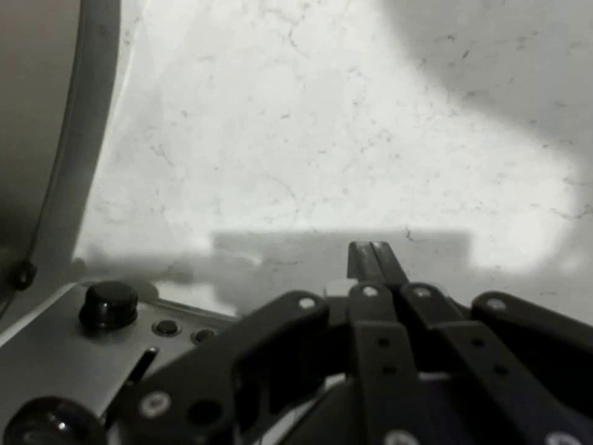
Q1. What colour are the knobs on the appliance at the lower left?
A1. Black

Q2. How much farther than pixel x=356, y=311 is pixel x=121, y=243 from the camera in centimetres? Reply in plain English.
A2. From the viewpoint, pixel x=121, y=243 is farther than pixel x=356, y=311 by approximately 17.0 cm.

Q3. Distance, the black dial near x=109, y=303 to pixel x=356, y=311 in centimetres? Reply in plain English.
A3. The vector from the black dial near x=109, y=303 to pixel x=356, y=311 has a length of 16.4 cm.

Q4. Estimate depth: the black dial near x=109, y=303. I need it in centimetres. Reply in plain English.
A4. In camera coordinates, the black dial near x=109, y=303 has a depth of 23.5 cm.

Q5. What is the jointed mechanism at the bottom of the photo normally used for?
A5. Gripping and picking up objects

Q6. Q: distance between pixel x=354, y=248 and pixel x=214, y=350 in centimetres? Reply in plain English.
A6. The straight-line distance between pixel x=354, y=248 and pixel x=214, y=350 is 7.3 cm.

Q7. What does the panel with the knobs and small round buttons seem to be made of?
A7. Metal, perhaps stainless steel

